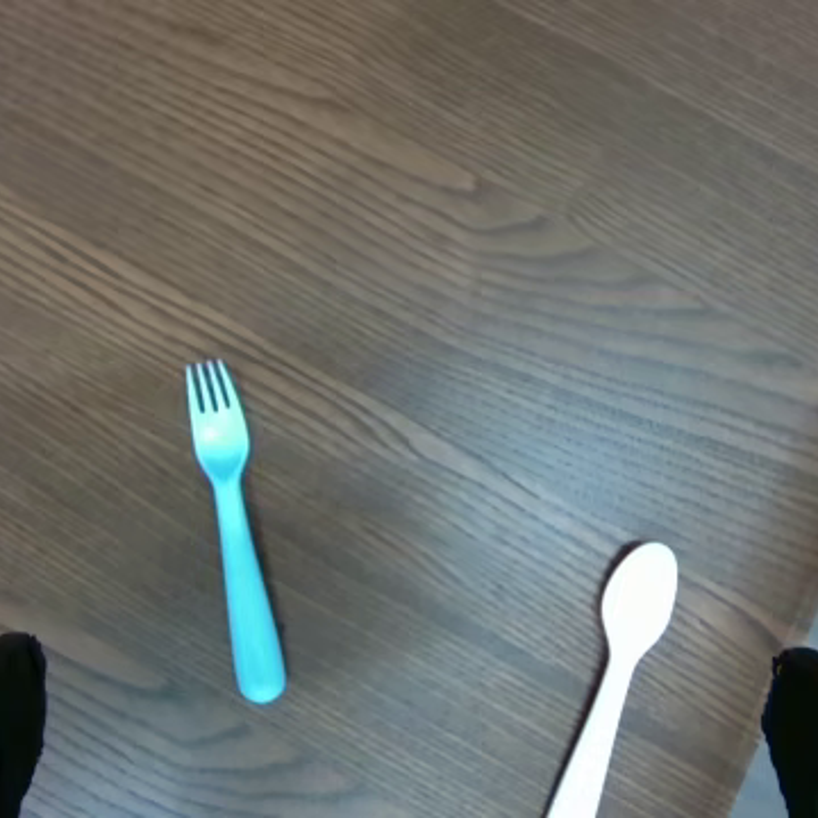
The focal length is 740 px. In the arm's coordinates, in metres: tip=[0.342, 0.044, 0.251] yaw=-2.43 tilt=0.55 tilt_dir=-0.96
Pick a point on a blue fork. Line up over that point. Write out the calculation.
Blue fork: pixel (214, 407)
Spot straight below the gripper: (373, 531)
Offset right in the image ≈ -0.075 m
Offset up in the image ≈ 0.057 m
Image right, in the arm's axes = (cos(yaw), sin(yaw)) = (cos(-2.43), sin(-2.43)) = (-0.757, -0.653)
Image up, in the arm's axes = (-sin(yaw), cos(yaw)) = (0.653, -0.757)
Move = offset right * image right + offset up * image up = -0.075 * (-0.757, -0.653) + 0.057 * (0.653, -0.757) = (0.094, 0.006) m
Goal = tip + move = (0.342, 0.044) + (0.094, 0.006) = (0.436, 0.050) m
Length of the move = sqrt(0.094^2 + 0.006^2) = 0.094 m
Lined up to begin with (within 0.02 m)? 0.094 >= 0.02, so no
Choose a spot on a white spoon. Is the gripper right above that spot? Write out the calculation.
White spoon: pixel (639, 598)
Spot straight below the gripper: (373, 531)
Offset right in the image ≈ 0.125 m
Offset up in the image ≈ -0.030 m
Image right, in the arm's axes = (cos(yaw), sin(yaw)) = (cos(-2.43), sin(-2.43)) = (-0.757, -0.653)
Image up, in the arm's axes = (-sin(yaw), cos(yaw)) = (0.653, -0.757)
Move = offset right * image right + offset up * image up = 0.125 * (-0.757, -0.653) + (-0.030) * (0.653, -0.757) = (-0.114, -0.059) m
Goal = tip + move = (0.342, 0.044) + (-0.114, -0.059) = (0.228, -0.015) m
Length of the move = sqrt((-0.114)^2 + (-0.059)^2) = 0.128 m
Lined up (within 0.02 m)? 0.128 >= 0.02, so no
